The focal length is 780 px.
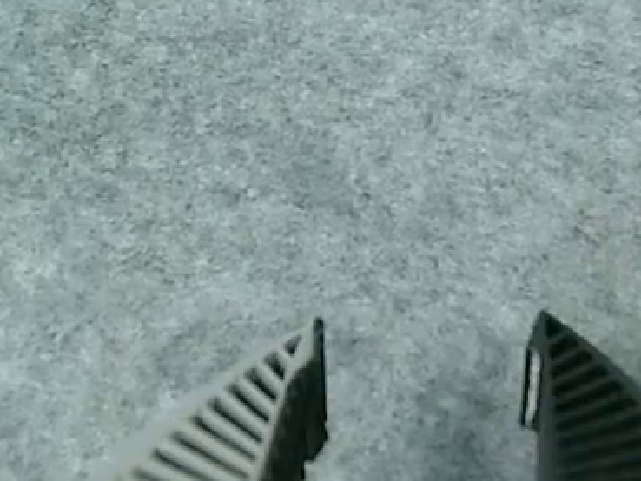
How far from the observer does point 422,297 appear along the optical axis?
7.36 inches

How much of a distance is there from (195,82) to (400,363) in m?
0.10

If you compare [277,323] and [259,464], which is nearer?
[259,464]

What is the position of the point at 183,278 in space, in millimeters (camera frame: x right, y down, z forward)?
(-33, 9, 196)

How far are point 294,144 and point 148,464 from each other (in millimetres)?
125

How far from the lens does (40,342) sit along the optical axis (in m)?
0.19

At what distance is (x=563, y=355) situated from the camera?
0.12 m

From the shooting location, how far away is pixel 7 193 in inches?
8.31

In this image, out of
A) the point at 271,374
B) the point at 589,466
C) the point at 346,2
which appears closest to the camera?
the point at 589,466

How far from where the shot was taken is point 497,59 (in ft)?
0.71

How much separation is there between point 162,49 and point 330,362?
106 mm

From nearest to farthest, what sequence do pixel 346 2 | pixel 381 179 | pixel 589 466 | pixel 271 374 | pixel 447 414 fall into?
pixel 589 466, pixel 271 374, pixel 447 414, pixel 381 179, pixel 346 2

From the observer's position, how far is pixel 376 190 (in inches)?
7.92

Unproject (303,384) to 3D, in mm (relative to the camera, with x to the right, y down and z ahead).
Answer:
(-2, 21, 115)

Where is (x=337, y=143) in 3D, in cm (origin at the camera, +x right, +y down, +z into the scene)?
(0.5, -2.6, 20.9)

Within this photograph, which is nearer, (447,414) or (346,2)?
(447,414)

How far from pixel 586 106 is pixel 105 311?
13.4 cm

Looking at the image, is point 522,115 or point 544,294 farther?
point 522,115

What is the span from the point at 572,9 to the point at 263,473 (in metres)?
0.18

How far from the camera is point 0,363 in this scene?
0.626 ft

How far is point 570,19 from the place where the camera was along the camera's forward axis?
21.9cm

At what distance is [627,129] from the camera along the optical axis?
0.657 ft

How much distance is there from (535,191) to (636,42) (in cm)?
5.9
